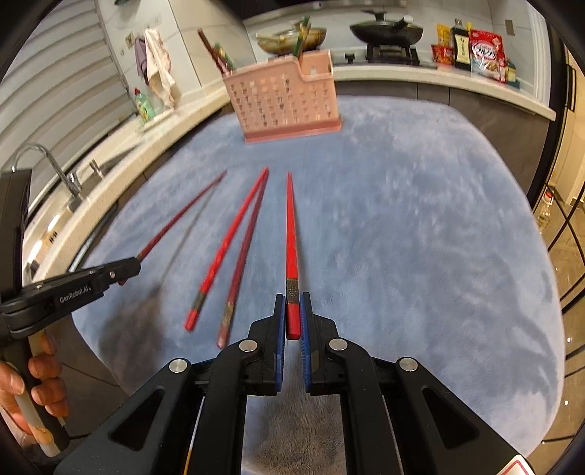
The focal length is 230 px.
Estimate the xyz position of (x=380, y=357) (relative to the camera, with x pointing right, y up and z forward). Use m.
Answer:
(0.060, -0.079, 0.137)

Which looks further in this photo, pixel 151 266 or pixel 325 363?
pixel 151 266

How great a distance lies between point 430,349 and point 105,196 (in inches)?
23.17

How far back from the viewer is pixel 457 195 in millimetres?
209

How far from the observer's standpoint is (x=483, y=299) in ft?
0.45

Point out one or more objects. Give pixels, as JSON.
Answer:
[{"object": "bright red chopstick", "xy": [290, 234]}, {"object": "stove", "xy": [393, 55]}]

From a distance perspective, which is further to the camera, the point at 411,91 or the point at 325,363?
the point at 411,91

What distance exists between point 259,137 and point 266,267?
0.943 ft

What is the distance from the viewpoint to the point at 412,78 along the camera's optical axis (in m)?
0.50

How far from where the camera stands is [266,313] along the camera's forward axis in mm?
178

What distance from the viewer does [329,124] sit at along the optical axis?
350mm

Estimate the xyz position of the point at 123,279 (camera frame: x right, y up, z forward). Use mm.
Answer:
(-150, -30, 156)

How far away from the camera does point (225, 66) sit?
0.951 ft

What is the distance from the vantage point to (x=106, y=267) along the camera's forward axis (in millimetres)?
135

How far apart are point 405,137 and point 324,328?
0.35m

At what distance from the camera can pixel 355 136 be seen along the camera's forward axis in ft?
1.08

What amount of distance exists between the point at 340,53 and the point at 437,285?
51.16 inches

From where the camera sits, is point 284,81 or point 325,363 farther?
point 284,81
